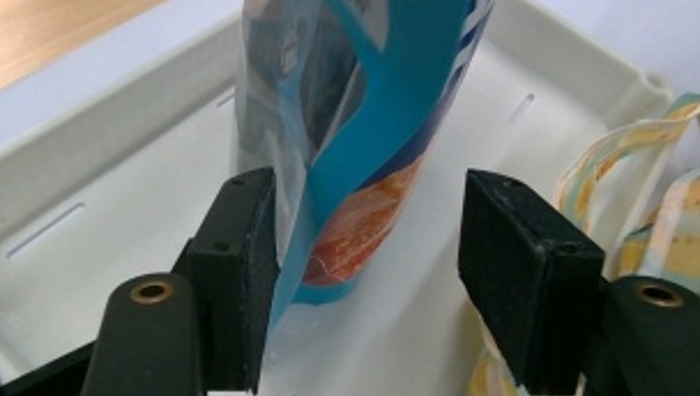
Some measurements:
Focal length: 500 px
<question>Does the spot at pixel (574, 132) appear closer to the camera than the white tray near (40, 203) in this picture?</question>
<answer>No.</answer>
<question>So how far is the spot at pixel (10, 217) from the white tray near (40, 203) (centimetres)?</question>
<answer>1.2 cm.</answer>
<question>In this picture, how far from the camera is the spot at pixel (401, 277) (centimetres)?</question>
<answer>22.3 cm.</answer>
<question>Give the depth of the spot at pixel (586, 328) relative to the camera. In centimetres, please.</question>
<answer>8.0 cm.</answer>
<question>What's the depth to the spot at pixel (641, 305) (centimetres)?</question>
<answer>7.1 cm.</answer>
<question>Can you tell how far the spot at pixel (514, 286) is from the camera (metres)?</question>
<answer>0.086 m.</answer>
